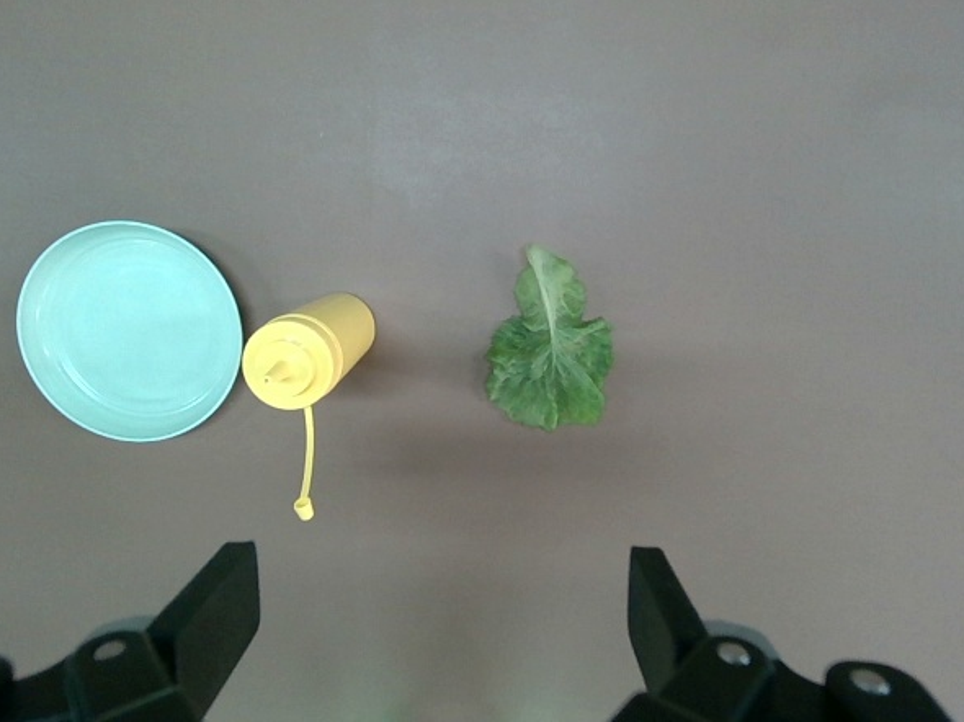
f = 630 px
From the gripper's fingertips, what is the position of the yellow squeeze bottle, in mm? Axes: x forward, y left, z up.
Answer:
(250, 114, 46)
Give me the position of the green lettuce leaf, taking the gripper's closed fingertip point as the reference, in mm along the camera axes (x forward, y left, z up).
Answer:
(406, -64, 37)
